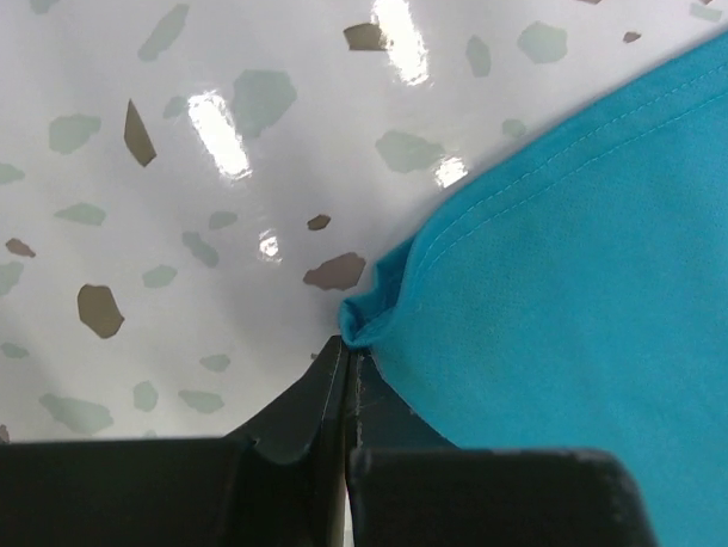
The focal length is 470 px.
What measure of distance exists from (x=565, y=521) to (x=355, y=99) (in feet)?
0.429

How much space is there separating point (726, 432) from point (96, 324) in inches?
9.31

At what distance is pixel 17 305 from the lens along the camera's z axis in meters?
0.154

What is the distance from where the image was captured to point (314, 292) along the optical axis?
15.6 cm

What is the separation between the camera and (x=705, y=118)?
14.3cm

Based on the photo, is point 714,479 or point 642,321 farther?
point 714,479

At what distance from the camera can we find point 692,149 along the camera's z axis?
0.146 meters

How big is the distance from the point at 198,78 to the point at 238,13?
0.021 meters

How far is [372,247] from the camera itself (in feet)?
0.500

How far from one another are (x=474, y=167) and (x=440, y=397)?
0.081m

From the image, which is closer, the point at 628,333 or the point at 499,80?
the point at 499,80

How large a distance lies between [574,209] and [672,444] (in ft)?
0.347

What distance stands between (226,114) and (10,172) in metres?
0.069

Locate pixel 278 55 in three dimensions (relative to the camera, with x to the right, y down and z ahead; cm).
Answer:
(-2.5, -6.4, 13.6)

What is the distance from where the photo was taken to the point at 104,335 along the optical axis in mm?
158

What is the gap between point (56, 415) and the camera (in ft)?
0.542

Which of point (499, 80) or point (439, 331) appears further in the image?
point (439, 331)

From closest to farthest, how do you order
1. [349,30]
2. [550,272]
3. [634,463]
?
1. [349,30]
2. [550,272]
3. [634,463]

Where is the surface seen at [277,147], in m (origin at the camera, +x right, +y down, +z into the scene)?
(-0.026, -0.039, 0.143)

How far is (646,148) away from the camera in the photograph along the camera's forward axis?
14.6cm

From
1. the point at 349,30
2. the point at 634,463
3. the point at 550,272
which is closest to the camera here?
the point at 349,30

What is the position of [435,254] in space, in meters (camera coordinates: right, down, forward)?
(0.024, -0.006, 0.153)

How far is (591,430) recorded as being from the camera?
0.572ft
